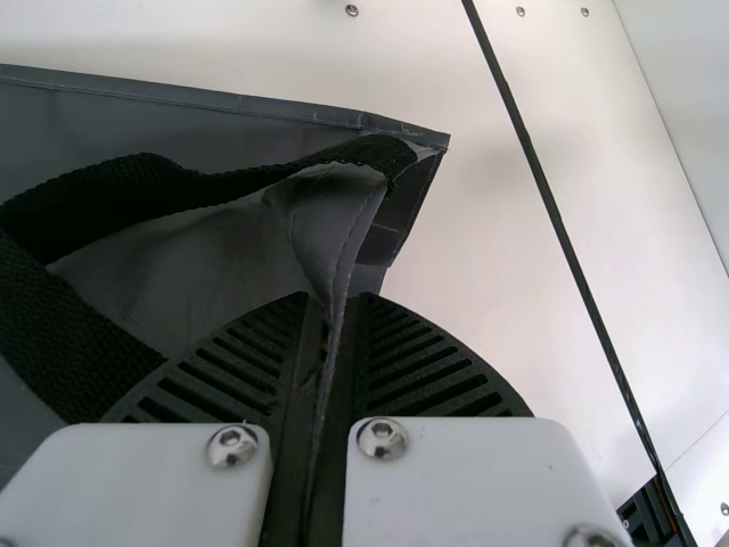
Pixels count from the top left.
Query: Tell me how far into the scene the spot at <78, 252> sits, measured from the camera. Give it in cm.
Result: It's about 25.4 centimeters away.
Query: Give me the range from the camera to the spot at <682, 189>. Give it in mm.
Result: Its depth is about 631 millimeters.
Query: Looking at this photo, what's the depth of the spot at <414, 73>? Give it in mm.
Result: The camera is 455 millimeters from the spot at <414, 73>.
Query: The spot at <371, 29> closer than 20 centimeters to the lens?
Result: no
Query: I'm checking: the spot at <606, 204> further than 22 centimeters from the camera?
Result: yes
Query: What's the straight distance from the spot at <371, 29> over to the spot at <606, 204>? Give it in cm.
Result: Just about 35.1 centimeters.
